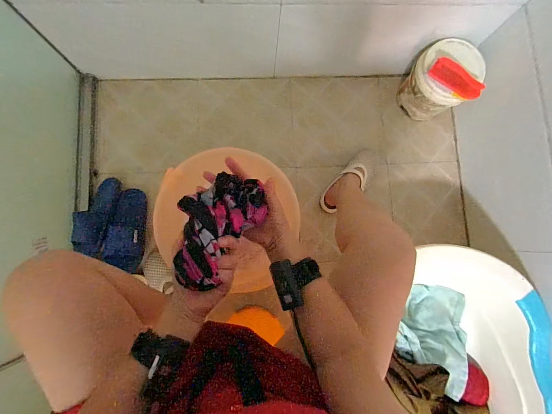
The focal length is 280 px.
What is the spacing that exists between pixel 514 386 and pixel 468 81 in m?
0.758

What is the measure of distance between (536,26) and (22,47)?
119.9 centimetres

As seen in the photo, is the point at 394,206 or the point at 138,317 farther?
the point at 394,206

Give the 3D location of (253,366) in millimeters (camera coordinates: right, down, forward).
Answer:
(-35, 249, 442)

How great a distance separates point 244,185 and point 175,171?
0.233 metres

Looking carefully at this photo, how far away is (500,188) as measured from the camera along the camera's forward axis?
770 mm

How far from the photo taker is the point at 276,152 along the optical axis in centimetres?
89.2

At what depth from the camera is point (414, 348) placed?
75.2 cm

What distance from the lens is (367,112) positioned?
0.928m

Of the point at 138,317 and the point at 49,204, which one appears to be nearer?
the point at 138,317

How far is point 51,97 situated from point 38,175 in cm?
20.3

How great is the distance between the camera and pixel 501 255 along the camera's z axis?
2.602 feet

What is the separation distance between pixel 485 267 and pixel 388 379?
375 mm

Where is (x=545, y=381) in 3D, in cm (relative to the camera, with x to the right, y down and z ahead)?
(60.7, 39.3, 63.4)

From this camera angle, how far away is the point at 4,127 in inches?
25.08

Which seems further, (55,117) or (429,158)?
(429,158)

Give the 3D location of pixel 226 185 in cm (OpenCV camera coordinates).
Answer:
(-7.4, -3.2, 42.3)

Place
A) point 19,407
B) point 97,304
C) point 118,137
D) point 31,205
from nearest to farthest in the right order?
point 97,304 < point 19,407 < point 31,205 < point 118,137

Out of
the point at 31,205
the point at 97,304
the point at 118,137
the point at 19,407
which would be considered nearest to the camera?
the point at 97,304

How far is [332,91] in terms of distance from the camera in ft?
3.035

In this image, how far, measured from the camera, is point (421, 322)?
2.723 ft

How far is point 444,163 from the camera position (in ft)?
3.052

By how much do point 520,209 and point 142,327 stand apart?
91.2cm
